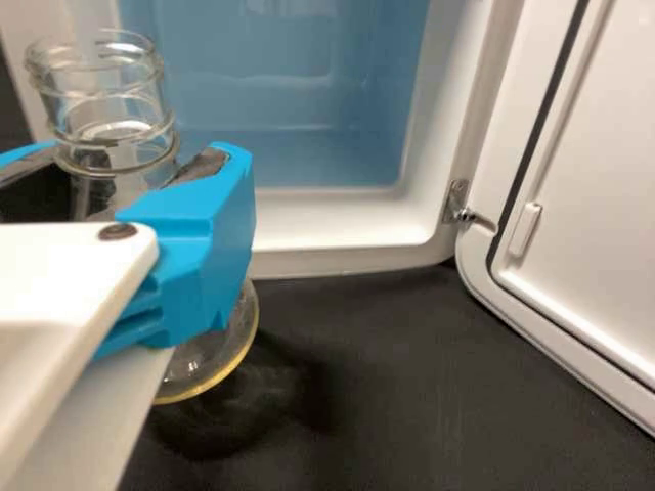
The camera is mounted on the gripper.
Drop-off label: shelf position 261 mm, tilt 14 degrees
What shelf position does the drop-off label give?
261 mm
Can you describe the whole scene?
A clear glass vessel with a ringed neck is held by a blue and white gripper above a black surface. Behind it is a white box-like unit with a blue interior, and its white door hangs open on the right.
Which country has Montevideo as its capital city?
Montevideo is the capital of Uruguay.
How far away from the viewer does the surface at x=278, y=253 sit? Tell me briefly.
11.9 inches or so.
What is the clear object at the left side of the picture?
A glass flask or bottle
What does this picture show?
A blue and white gripper holds a clear glass vessel in front of an open white compartment with a blue interior.
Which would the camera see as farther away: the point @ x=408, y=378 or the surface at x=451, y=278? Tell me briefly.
Probably the surface at x=451, y=278.
